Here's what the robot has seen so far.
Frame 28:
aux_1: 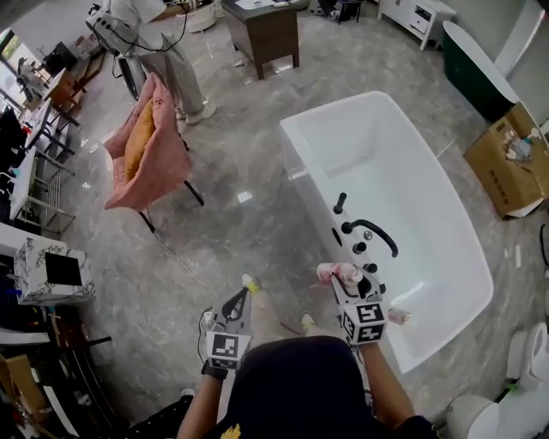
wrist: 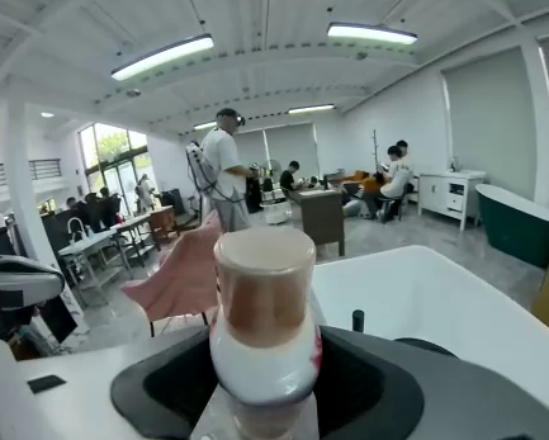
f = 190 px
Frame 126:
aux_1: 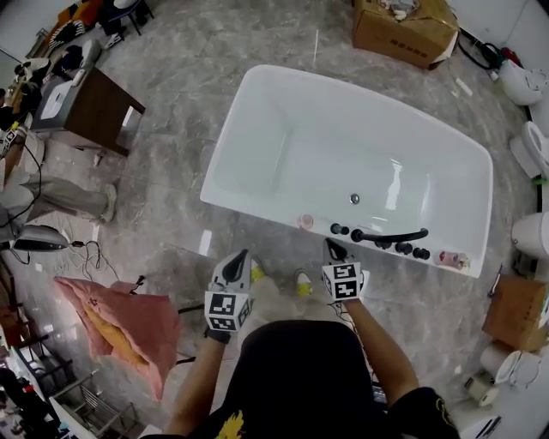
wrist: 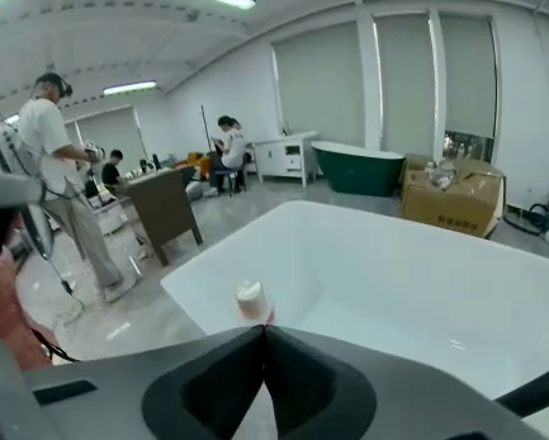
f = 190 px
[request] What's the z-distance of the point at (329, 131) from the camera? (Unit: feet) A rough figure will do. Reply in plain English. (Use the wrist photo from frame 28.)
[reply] 20 ft.
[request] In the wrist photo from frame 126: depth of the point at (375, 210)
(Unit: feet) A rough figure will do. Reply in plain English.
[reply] It's roughly 7 ft from the lens.
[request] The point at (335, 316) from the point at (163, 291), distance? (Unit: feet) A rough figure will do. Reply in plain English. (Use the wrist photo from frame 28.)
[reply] Roughly 4 ft.
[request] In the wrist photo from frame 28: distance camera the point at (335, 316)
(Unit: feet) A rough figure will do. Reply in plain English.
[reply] Close to 3 ft.
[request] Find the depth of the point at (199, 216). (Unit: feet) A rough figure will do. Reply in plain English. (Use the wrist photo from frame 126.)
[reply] It's roughly 9 ft from the lens.
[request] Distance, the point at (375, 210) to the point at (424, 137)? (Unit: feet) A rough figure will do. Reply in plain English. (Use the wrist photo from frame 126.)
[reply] Around 5 ft.
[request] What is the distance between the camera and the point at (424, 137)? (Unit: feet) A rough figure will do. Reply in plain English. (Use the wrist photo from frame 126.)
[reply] It's 8 ft away.
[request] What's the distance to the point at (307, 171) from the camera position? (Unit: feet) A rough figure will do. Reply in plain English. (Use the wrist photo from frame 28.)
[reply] Somewhere near 21 ft.
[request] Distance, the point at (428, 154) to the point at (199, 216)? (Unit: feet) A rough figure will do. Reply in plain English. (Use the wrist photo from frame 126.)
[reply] 12 ft
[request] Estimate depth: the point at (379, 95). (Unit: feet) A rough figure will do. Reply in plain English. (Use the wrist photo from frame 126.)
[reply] 8 ft or so.
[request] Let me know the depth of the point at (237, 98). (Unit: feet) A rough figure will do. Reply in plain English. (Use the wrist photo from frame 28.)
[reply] Its depth is about 14 ft.
